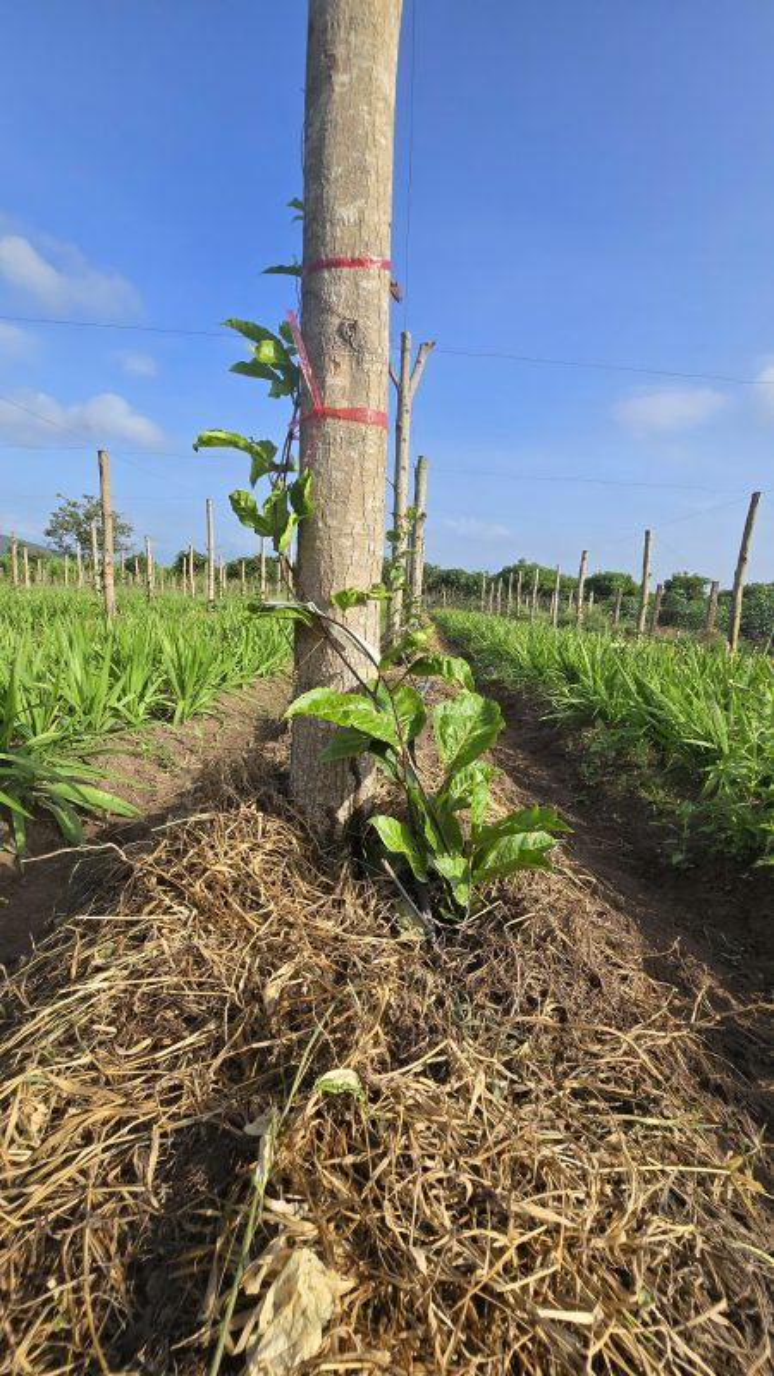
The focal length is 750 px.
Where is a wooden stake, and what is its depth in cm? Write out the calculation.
Position in the image: (401, 468)
Opposite edges: (394, 637), (408, 334)
Size in the image = √((408 - 394)² + (637 - 334)²) = 303 px
Physical size ≈ 169.9 cm
Distance from the camera = focal length · physical size / size in the image = 750 · 169.9 / 303 = 420.5 cm
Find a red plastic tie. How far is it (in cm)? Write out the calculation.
Position in the image: (317, 394)
Opposite edges: (288, 312), (382, 429)
Size in the image = √((382 - 288)² + (429 - 312)²) = 150 px
Physical size ≈ 24.7 cm
Distance from the camera = focal length · physical size / size in the image = 750 · 24.7 / 150 = 123.5 cm
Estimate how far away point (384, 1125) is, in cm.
93.8
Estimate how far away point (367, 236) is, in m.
1.216
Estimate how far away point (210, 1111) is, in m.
0.962
